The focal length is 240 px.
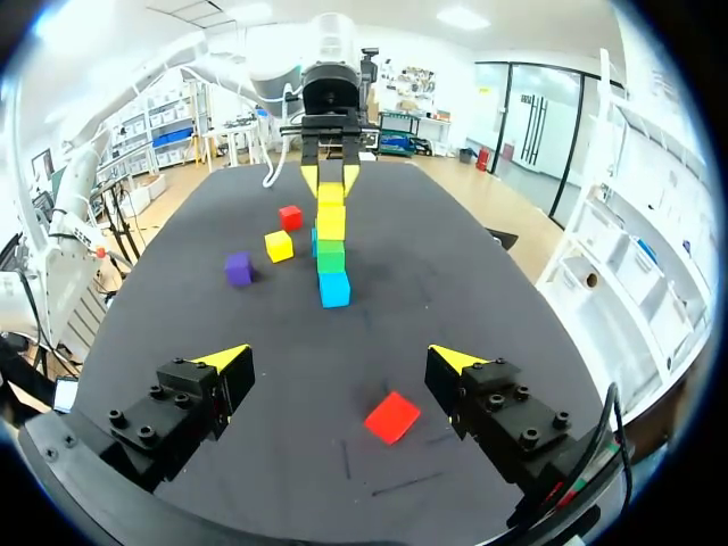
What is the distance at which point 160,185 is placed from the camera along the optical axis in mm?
2431

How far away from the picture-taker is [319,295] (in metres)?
0.287

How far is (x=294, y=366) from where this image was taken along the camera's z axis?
0.212 m

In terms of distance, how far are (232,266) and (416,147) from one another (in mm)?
4819

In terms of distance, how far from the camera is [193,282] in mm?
285

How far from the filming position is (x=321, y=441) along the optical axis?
6.18 inches

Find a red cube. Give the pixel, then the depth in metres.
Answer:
[393,418], 0.151 metres

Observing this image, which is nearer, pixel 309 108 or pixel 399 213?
pixel 309 108

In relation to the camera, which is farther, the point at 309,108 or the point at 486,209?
the point at 486,209

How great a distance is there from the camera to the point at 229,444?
14.2cm

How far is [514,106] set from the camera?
286.0 cm

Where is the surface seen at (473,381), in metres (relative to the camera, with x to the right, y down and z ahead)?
(0.040, 0.037, 0.062)

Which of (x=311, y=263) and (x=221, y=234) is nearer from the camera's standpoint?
(x=311, y=263)

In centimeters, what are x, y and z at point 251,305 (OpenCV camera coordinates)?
(-11.4, 4.8, 26.6)

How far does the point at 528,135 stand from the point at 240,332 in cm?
472.2

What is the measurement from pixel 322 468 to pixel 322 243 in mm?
223

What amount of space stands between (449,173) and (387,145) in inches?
51.22

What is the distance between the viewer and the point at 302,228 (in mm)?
400
